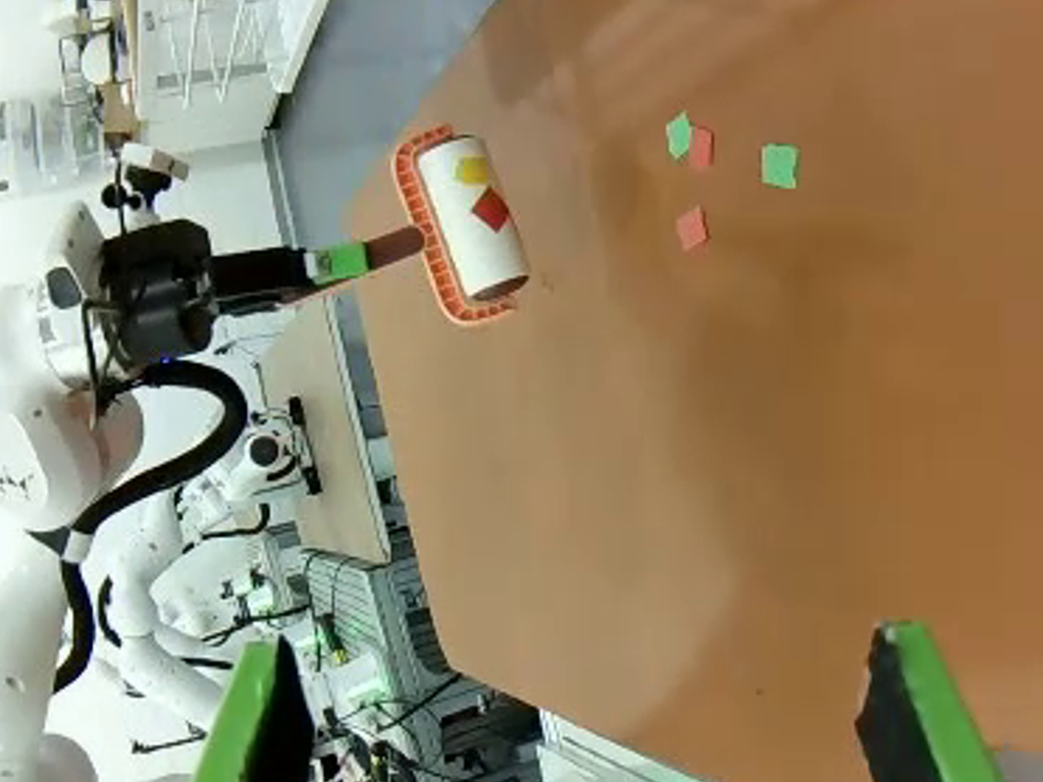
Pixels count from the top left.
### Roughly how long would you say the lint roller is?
The real-world length of the lint roller comes to approximately 136 millimeters.

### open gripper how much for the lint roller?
The width across the lint roller works out to 60 millimeters.

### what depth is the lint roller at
The lint roller sits 652 millimeters from the camera.

